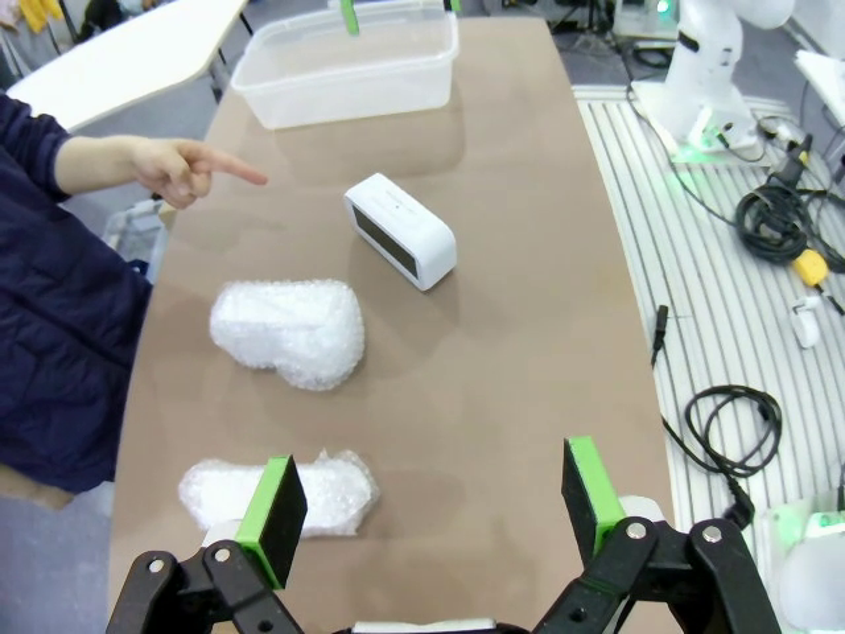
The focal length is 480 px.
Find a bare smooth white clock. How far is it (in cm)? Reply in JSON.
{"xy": [399, 230], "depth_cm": 47.4}
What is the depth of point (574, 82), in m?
1.99
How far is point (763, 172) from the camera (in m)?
0.72
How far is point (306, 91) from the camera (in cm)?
60.0
